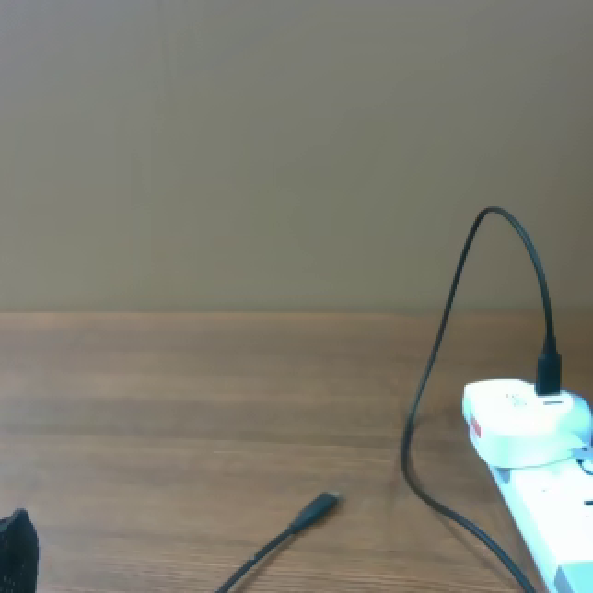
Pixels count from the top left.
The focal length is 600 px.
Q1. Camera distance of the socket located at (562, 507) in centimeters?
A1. approximately 32.1 cm

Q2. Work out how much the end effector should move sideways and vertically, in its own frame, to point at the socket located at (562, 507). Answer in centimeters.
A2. right by 12.7 cm and down by 15.0 cm

